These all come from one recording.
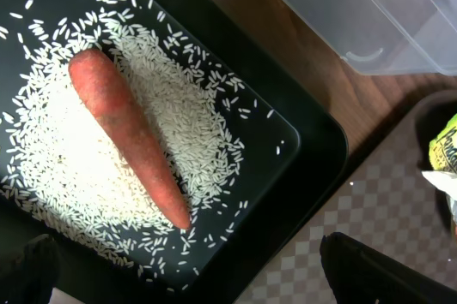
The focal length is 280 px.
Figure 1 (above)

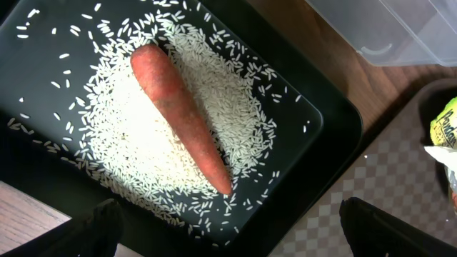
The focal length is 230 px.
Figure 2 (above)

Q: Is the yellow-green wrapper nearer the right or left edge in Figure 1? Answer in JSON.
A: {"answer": "right"}
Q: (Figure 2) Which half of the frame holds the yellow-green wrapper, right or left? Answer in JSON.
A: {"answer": "right"}
